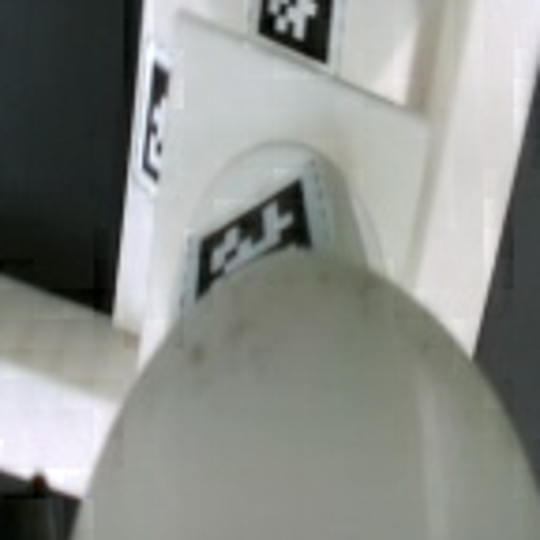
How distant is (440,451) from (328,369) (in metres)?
0.012

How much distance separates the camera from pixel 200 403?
6.1 centimetres

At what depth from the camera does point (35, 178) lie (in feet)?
0.633

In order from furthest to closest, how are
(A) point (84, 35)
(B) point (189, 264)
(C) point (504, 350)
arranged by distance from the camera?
(C) point (504, 350) → (A) point (84, 35) → (B) point (189, 264)

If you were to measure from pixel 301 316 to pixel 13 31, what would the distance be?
151mm

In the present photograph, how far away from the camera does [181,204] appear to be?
5.16 inches

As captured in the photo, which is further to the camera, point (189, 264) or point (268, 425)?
point (189, 264)

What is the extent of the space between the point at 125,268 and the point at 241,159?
0.080 m

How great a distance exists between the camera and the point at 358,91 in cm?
12.8

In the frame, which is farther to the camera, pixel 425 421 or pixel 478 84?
pixel 478 84

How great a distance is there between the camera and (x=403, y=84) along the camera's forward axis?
0.172m

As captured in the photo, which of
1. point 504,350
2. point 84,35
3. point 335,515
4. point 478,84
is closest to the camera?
point 335,515

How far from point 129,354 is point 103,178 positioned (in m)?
0.033

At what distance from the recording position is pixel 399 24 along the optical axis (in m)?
0.170

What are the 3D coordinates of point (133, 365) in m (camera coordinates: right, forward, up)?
(-0.043, 0.189, -0.017)

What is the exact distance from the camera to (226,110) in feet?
0.416

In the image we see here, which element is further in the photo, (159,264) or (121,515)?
(159,264)

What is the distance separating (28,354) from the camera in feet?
0.595

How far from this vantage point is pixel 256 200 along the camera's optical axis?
4.36 inches

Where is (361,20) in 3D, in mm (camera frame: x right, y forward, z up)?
(26, 168, 40)

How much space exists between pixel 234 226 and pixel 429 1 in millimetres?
92

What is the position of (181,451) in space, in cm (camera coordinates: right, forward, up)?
(-0.9, 6.0, -1.0)
